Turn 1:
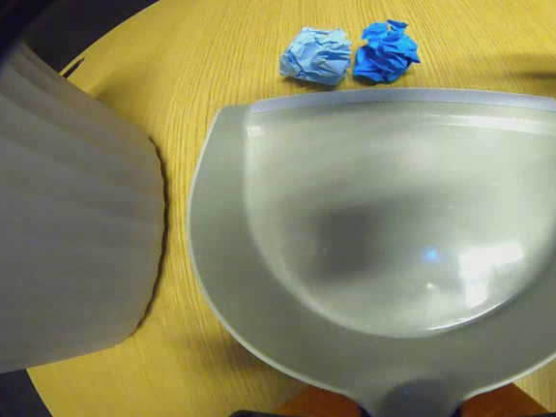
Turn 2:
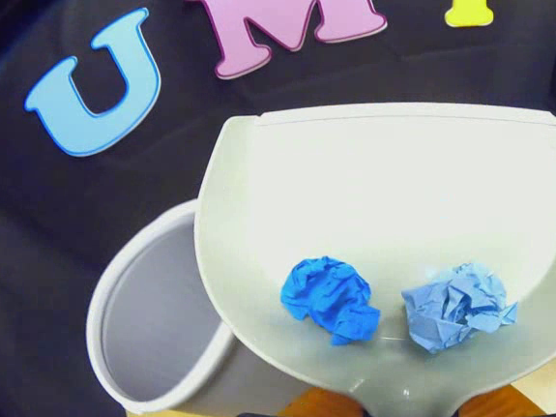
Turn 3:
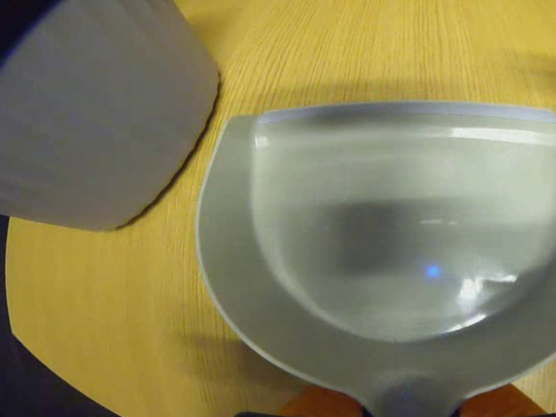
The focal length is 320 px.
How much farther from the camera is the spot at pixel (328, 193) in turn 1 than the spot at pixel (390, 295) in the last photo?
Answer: 2.2 centimeters
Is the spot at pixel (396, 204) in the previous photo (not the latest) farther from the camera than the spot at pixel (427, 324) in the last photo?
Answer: yes
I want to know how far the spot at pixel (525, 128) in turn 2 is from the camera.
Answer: ~12.0 centimeters
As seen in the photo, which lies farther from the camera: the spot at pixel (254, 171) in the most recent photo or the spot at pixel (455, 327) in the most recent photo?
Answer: the spot at pixel (254, 171) in the most recent photo
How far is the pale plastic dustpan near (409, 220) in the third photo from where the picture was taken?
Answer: ~13.8 centimeters
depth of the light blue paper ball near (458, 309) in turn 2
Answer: ~11.1 centimeters
